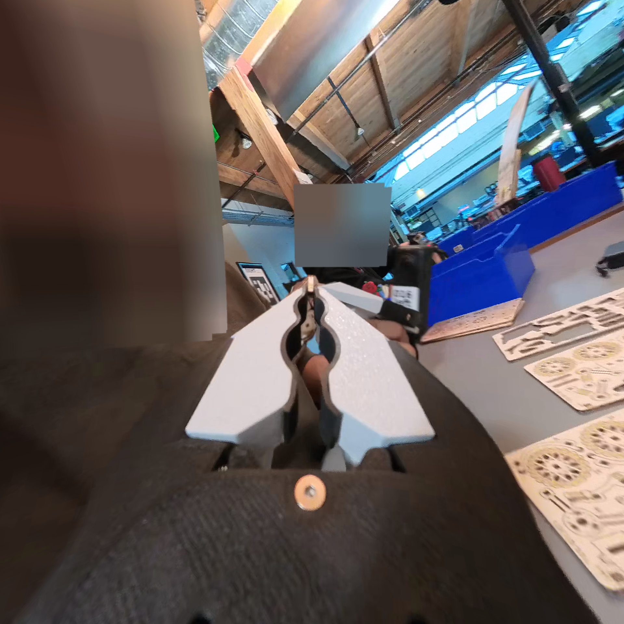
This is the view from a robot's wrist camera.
Range to the spot at pixel x=427, y=446, in metres?
=> about 0.062 metres
How far away does the spot at pixel x=314, y=48 sit from the point where this was shot, in metres?
=> about 2.023 metres
For the spot at pixel x=367, y=103 and the spot at pixel x=247, y=309, how much farther from the camera is the first, in metres?
=> about 4.175 metres
Judging by depth only, is the grey table at x=473, y=388 nearer to the viewer than the spot at pixel x=454, y=417? Reply YES or NO.
=> NO
Find the depth of the spot at pixel x=267, y=383. Give it in metres.
=> about 0.077 metres
How far does the camera sit from the spot at pixel x=2, y=459, in metres?
=> about 0.166 metres
